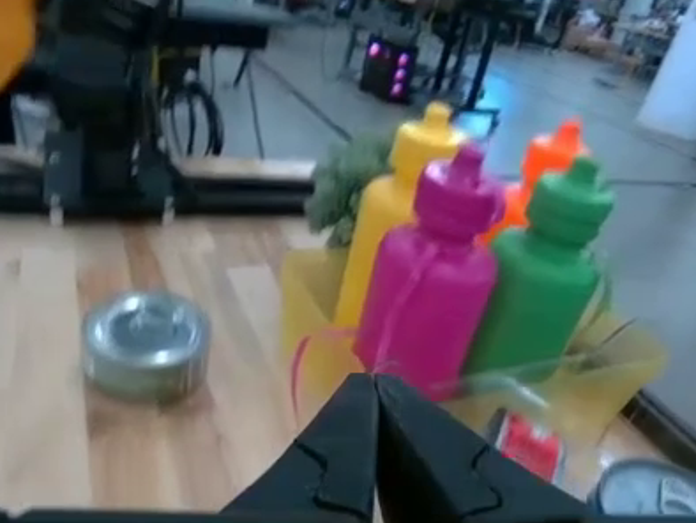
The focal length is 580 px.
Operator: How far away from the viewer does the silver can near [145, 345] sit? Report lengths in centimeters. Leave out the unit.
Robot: 37.8
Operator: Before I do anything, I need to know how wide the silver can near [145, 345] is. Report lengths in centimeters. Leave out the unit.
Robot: 8.0
